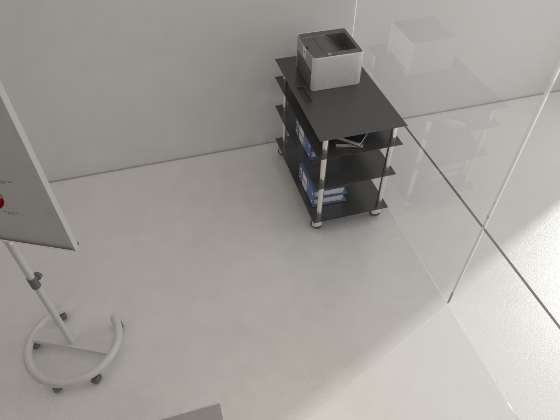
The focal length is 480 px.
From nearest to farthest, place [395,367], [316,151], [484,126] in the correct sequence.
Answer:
[484,126]
[395,367]
[316,151]

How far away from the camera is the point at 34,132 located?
3506 mm

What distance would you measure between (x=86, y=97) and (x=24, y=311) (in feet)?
4.94

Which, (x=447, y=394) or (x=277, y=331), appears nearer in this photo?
(x=447, y=394)

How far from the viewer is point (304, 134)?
11.0ft

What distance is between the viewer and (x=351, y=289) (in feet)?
10.4

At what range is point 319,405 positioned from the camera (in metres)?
2.64

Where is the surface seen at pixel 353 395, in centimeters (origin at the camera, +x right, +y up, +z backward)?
(41, -102, -268)

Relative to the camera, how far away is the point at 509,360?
8.39 feet

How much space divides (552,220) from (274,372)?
1.64 meters

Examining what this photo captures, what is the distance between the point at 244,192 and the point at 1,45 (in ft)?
6.14

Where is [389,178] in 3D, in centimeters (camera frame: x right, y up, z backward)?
(80, 23, -354)

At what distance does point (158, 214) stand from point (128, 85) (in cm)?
95

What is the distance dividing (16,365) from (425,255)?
102 inches

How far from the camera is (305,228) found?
3.52 m

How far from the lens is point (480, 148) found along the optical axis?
2.43 metres

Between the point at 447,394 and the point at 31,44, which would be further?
the point at 31,44

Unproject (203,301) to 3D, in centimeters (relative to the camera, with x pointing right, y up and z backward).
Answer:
(-49, -58, -309)

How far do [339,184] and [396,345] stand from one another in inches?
41.7

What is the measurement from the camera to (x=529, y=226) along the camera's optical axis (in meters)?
2.20

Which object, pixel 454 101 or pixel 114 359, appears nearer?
pixel 454 101

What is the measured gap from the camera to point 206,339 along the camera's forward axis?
115 inches

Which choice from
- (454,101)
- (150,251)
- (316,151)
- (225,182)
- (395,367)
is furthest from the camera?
(225,182)
